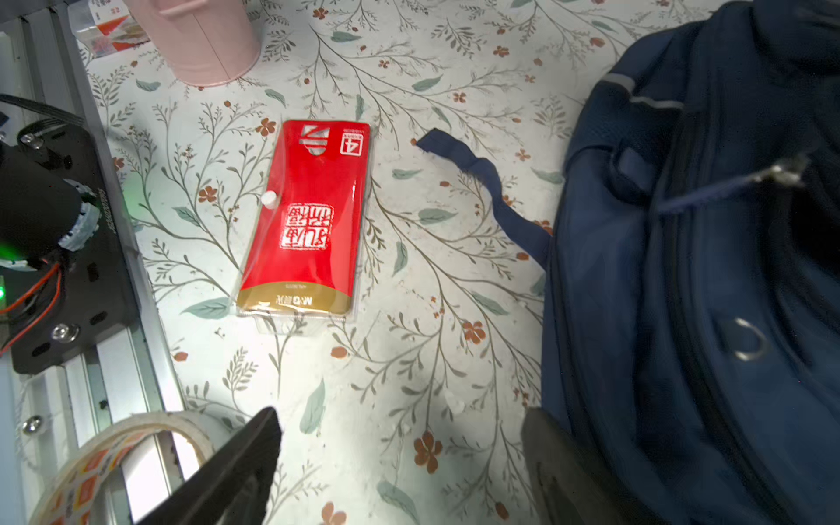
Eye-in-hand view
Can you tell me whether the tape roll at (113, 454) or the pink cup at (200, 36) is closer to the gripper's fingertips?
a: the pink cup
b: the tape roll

b

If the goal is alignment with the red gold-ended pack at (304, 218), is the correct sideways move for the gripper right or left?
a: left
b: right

a

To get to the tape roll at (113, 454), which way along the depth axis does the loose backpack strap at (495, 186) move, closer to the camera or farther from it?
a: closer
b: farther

a

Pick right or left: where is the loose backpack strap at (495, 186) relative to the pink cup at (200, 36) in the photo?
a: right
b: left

a

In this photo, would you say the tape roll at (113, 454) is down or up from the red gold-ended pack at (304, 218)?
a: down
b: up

a

